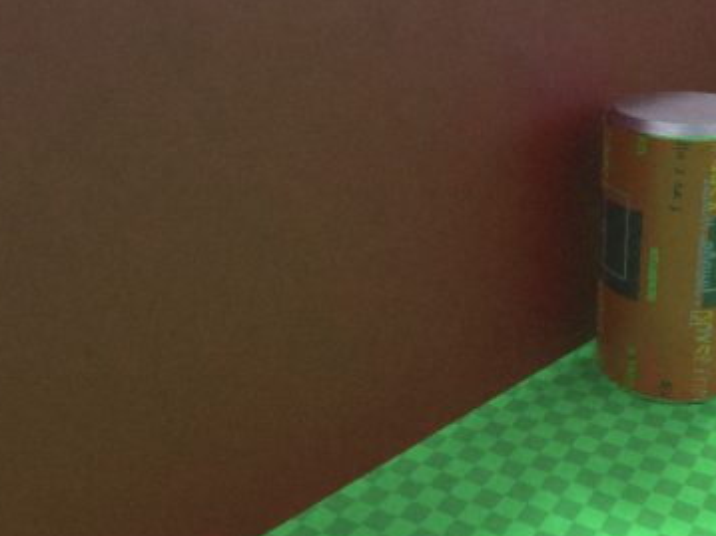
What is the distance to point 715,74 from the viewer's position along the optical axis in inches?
14.72

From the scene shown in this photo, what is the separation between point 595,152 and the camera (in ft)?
1.089

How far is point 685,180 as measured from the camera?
0.896 ft

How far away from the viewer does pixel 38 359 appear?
0.723 feet

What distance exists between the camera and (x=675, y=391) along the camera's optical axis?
0.310m

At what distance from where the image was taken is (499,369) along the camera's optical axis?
33.5 cm

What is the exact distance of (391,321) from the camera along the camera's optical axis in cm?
28.9

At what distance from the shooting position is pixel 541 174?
1.032 feet

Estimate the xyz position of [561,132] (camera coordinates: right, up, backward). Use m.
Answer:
(0.085, 0.056, -0.315)

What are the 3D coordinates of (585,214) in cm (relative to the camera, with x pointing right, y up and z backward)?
(10.3, 2.4, -34.0)

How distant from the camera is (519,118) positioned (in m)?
0.297
